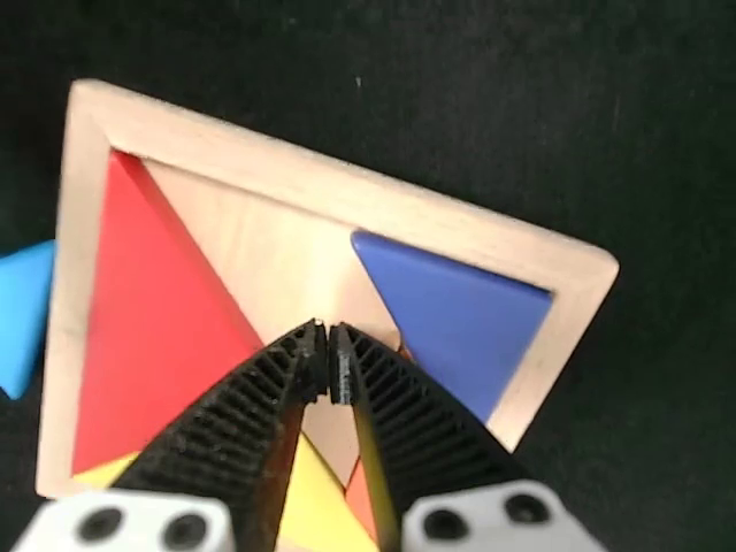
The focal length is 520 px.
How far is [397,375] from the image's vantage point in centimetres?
11.0

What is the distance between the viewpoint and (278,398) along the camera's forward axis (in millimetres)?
103

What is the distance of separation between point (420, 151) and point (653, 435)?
0.336 ft

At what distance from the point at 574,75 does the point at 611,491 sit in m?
0.119

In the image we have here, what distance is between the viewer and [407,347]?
0.128m

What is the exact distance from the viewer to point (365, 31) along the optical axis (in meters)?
0.106

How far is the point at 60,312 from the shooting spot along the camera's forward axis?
0.419 feet

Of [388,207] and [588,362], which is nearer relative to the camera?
[388,207]

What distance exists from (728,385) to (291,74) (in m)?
0.134

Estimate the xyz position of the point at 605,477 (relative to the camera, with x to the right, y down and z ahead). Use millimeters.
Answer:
(71, 61, 152)

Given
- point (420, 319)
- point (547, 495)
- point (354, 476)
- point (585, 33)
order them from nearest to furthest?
point (547, 495) < point (585, 33) < point (420, 319) < point (354, 476)

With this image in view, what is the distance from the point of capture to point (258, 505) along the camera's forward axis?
83mm

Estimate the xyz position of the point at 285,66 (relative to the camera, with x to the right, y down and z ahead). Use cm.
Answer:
(-1.6, -4.2, 11.0)

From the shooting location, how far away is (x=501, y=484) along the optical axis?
83 millimetres

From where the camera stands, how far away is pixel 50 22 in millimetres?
108

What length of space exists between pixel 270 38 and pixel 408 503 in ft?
0.299

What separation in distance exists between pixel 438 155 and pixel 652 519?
131 mm

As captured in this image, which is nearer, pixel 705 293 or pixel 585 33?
pixel 585 33

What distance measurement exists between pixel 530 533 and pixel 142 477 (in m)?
0.059

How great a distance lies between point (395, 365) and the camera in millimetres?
111

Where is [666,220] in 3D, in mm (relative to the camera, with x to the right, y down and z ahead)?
(69, -11, 118)

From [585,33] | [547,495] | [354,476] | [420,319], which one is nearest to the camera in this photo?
[547,495]
